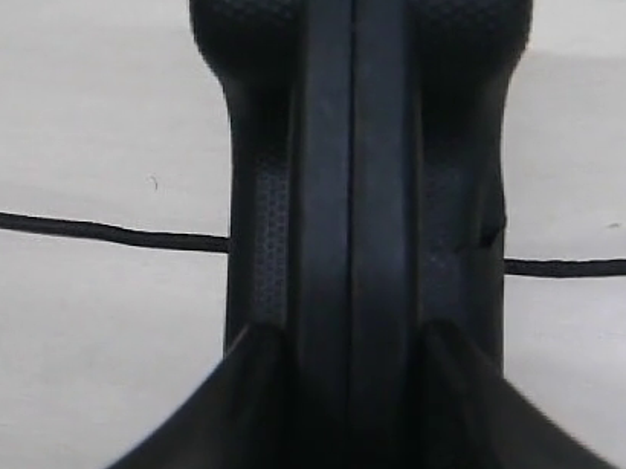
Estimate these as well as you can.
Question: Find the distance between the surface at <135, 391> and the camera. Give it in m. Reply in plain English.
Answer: The camera sees the surface at <135, 391> at a depth of 0.343 m.

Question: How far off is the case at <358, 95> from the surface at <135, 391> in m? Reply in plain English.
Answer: Measured point to point, the surface at <135, 391> and the case at <358, 95> are 0.264 m apart.

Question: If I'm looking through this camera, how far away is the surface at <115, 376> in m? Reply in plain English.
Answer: The camera sees the surface at <115, 376> at a depth of 0.345 m.

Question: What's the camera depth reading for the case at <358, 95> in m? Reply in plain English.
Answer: From where the picture was taken, the case at <358, 95> is about 0.110 m away.

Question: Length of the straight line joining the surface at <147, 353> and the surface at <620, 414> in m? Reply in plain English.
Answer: The real-world distance between the surface at <147, 353> and the surface at <620, 414> is approximately 0.203 m.

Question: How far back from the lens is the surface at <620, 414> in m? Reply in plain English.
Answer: The surface at <620, 414> is at a depth of 0.306 m.

